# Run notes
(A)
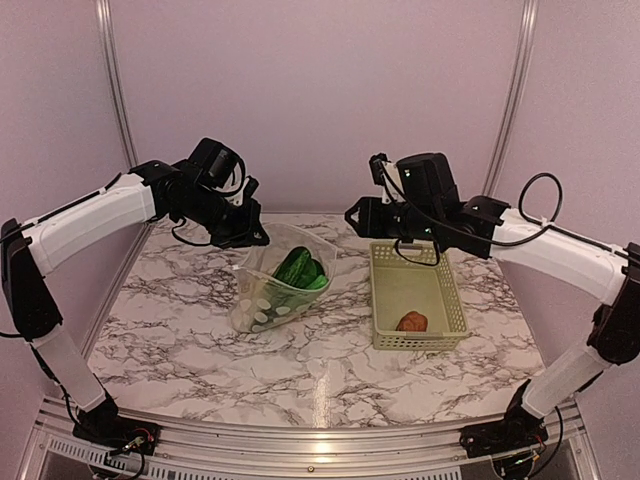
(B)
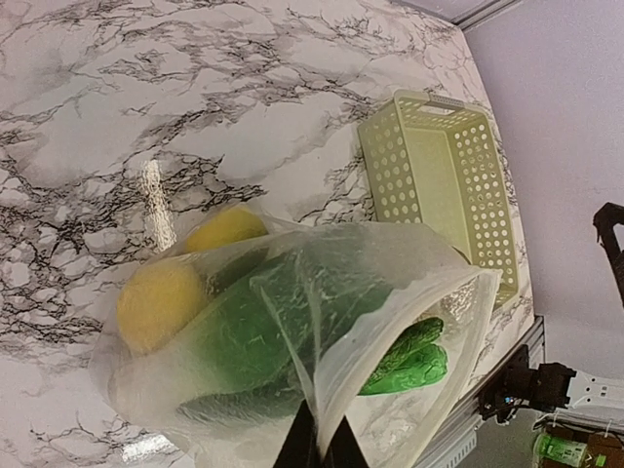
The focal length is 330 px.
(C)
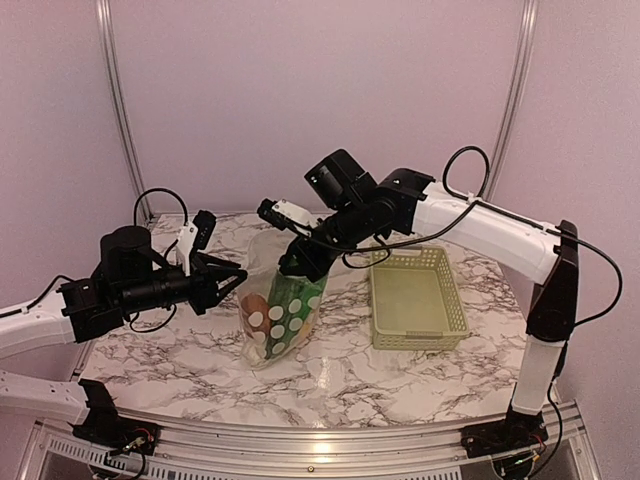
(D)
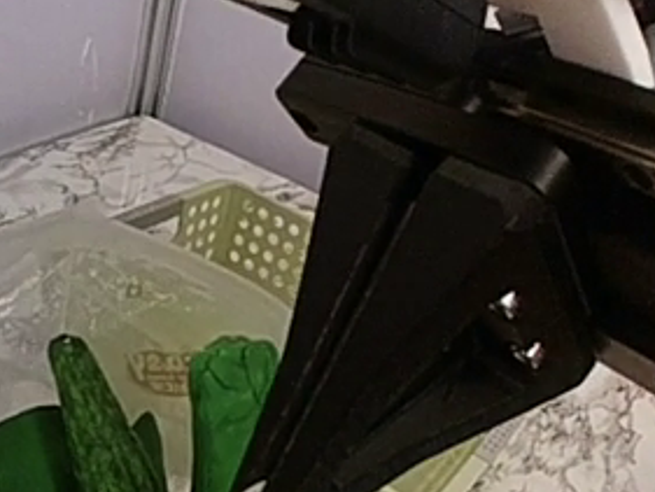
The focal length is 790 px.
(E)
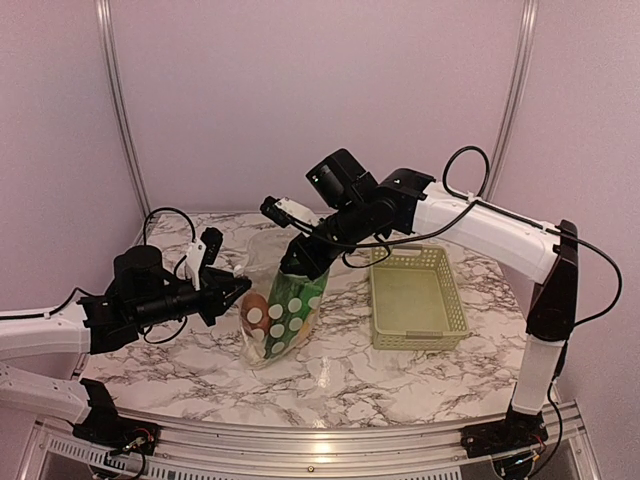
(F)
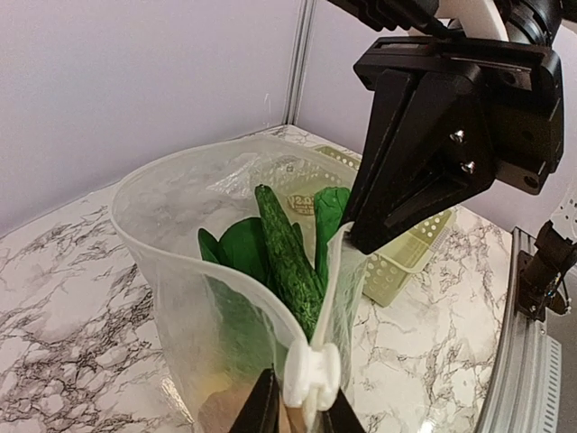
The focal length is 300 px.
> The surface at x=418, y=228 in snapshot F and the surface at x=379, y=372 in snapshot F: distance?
Around 11.4 in.
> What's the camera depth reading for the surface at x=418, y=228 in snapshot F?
It's about 20.4 in away.
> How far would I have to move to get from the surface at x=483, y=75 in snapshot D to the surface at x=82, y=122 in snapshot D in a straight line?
I'd say 31.4 in.
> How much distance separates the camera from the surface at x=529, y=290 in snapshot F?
Its depth is about 17.2 in.
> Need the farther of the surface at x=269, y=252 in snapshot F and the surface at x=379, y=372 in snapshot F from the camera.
The surface at x=379, y=372 in snapshot F lies farther out.
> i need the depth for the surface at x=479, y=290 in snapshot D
Looks like 5.2 in.
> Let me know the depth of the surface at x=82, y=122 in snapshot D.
The depth is 34.3 in.
